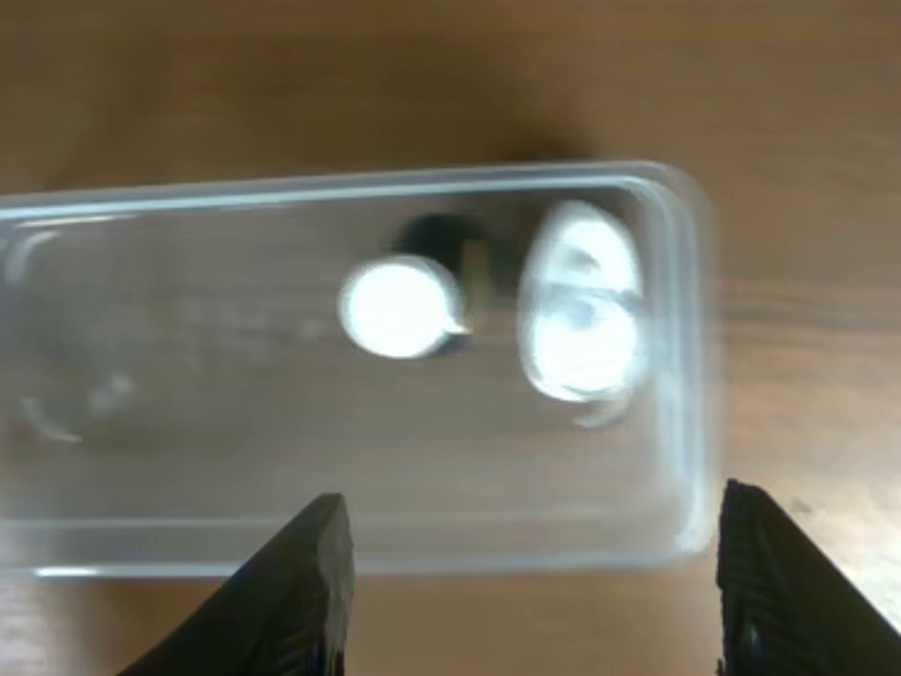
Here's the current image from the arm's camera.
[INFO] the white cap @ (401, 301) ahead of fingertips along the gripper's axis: 137 mm
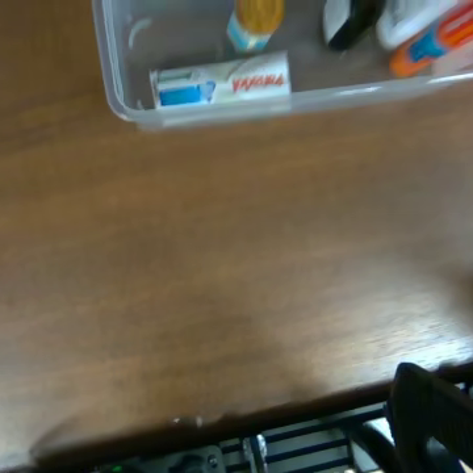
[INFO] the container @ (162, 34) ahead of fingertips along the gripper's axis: 385 mm
